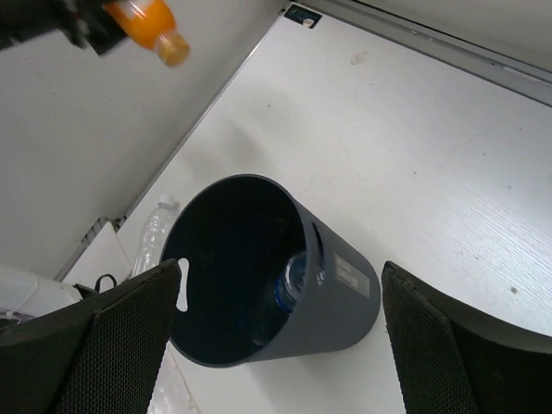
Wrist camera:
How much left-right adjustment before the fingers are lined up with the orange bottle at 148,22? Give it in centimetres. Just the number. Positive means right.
-18.0

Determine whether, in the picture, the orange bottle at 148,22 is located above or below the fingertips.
above

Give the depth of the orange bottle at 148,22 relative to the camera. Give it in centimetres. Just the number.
44.8

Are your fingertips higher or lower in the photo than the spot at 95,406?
higher

